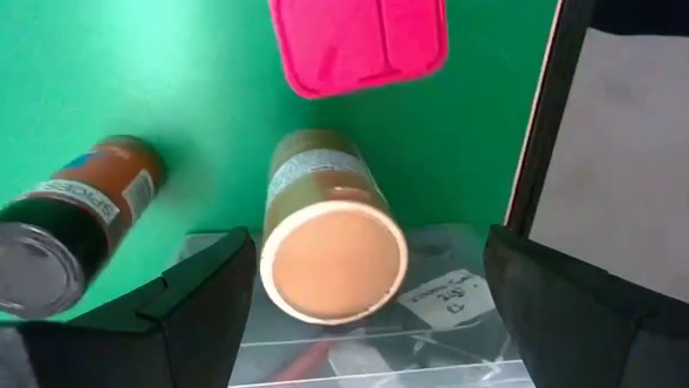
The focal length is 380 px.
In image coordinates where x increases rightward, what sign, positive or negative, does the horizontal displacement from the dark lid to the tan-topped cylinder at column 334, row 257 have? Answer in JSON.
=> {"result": "positive"}
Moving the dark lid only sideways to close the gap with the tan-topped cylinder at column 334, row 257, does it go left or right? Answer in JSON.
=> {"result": "right"}
